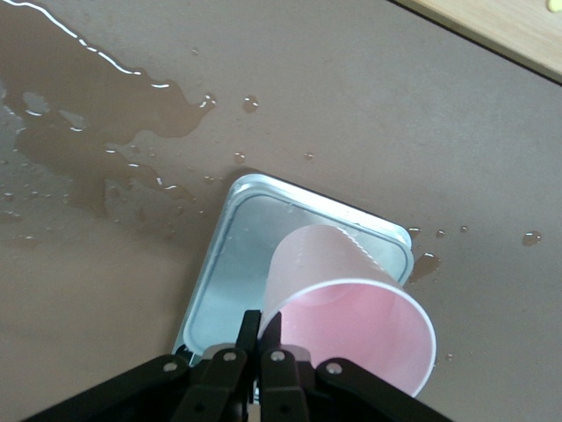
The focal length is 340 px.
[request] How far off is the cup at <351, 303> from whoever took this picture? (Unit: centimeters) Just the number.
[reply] 20.7
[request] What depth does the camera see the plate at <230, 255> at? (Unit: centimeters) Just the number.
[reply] 23.7
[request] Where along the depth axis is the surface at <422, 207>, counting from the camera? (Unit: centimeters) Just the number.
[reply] 27.3
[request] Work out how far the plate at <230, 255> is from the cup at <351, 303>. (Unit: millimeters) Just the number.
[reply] 88
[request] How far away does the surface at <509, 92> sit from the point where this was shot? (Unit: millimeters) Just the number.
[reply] 246
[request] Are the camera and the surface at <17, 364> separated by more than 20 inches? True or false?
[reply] false
